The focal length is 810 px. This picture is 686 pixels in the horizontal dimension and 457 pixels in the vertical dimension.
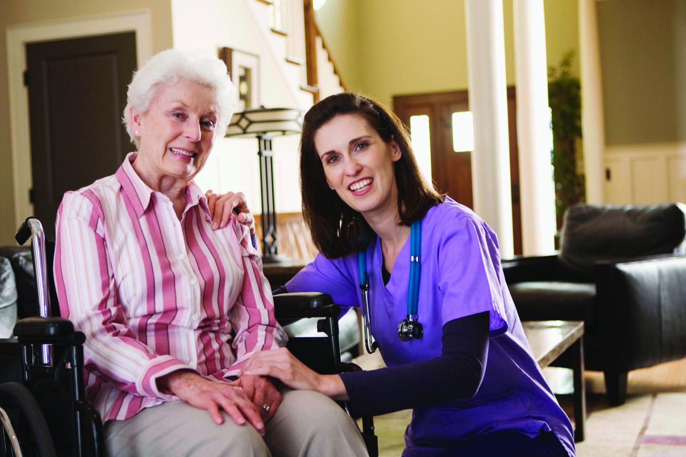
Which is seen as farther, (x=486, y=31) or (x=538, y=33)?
(x=538, y=33)

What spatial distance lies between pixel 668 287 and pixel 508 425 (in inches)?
101

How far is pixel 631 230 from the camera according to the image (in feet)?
14.1

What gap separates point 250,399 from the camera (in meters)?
1.36

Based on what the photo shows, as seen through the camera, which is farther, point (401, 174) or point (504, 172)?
point (504, 172)

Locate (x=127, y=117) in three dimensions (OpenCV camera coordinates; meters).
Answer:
(-0.47, -0.24, 1.77)

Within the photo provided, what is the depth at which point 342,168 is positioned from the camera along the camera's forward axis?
5.29 feet

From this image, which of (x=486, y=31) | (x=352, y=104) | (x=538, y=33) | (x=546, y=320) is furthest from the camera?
(x=538, y=33)

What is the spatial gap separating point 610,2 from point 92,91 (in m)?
5.89

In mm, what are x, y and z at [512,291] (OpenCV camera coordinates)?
(872, 323, 4131)

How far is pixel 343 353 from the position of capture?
3713 mm

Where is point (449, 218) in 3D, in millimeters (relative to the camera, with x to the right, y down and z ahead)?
(202, -20, 1526)

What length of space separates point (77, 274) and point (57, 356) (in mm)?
152

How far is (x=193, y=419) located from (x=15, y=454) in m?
0.32

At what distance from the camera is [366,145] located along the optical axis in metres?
1.61

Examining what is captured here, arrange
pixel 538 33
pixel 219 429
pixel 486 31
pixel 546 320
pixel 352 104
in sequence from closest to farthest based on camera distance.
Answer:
pixel 219 429, pixel 352 104, pixel 546 320, pixel 486 31, pixel 538 33

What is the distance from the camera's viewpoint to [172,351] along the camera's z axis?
5.05ft

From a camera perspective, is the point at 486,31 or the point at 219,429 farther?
the point at 486,31

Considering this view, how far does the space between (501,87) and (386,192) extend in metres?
3.75

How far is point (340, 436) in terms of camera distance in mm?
1307

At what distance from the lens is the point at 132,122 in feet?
5.68

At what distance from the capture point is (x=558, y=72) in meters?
8.84

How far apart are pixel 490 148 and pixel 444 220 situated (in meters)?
3.74
